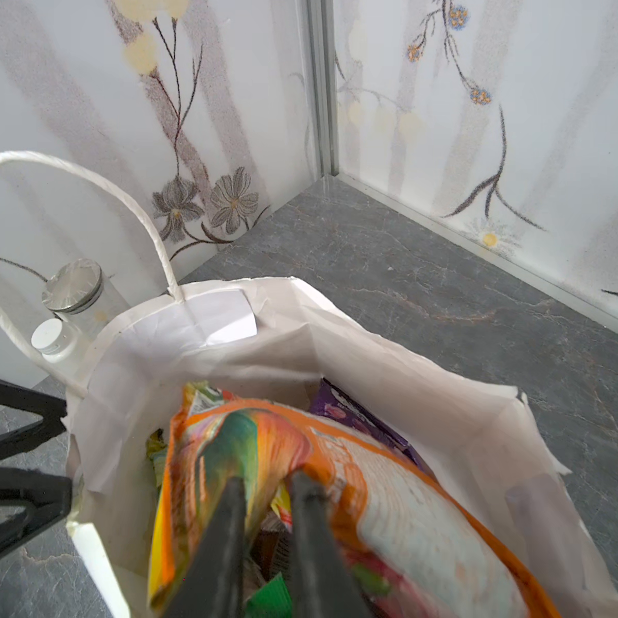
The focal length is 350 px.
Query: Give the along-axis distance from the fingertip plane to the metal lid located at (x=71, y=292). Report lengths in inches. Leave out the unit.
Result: 11.3
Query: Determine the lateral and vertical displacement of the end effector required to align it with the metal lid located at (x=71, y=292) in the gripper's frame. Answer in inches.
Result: 8.2 left / 3.2 down
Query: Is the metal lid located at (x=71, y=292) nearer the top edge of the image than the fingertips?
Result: yes
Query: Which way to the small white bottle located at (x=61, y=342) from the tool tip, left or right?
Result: left
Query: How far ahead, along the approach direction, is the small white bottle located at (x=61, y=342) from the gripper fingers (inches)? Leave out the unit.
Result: 11.6
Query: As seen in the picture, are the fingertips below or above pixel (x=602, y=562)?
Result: above
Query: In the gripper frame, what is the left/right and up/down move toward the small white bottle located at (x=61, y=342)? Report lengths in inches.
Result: 9.5 left / 5.8 down
